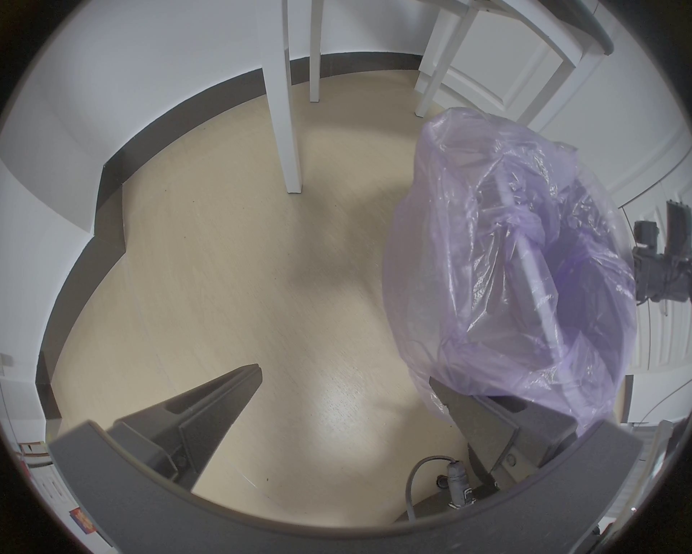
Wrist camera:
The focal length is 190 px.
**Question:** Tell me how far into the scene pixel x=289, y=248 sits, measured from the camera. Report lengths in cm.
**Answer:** 29.2

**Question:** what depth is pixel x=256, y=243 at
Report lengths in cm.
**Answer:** 28.9

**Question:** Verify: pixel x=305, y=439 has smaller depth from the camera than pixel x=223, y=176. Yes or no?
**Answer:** Yes.

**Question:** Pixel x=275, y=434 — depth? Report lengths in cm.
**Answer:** 21.8

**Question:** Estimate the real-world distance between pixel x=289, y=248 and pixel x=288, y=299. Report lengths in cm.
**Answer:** 8.2

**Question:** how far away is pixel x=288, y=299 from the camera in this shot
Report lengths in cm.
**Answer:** 27.2

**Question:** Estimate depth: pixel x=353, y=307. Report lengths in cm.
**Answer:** 27.9

